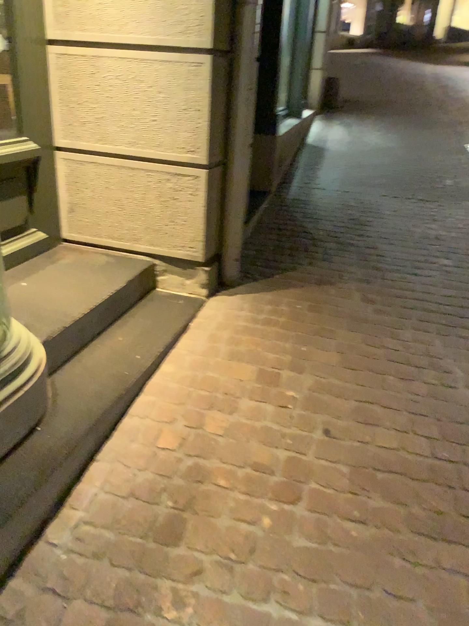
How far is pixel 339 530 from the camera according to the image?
1508 millimetres

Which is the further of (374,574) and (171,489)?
(171,489)

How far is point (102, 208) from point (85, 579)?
72.2 inches

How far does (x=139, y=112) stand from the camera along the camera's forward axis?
243 cm

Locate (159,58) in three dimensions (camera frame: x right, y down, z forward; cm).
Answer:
(-33, -110, 231)

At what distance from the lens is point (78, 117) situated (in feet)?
8.27

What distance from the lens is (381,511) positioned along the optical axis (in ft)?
5.19

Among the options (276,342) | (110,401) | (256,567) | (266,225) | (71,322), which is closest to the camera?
(256,567)

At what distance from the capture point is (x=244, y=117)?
8.77 ft

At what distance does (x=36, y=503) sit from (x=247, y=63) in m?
2.26

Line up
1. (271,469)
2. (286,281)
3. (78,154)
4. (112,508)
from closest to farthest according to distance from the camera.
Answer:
(112,508)
(271,469)
(78,154)
(286,281)

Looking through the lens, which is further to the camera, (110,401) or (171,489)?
(110,401)

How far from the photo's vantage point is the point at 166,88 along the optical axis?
235 cm

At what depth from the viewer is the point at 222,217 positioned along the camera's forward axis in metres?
2.76

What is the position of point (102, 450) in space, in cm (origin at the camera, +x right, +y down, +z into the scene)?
(-44, 48, 173)

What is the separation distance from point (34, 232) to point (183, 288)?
31.5 inches

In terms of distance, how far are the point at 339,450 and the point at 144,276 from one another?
1.36 metres

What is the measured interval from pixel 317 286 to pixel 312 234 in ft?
2.59

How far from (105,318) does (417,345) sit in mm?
1441

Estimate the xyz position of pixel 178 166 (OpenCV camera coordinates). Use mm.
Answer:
(-263, -667, 2471)

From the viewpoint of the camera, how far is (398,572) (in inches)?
55.3

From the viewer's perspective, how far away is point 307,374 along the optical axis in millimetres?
2172
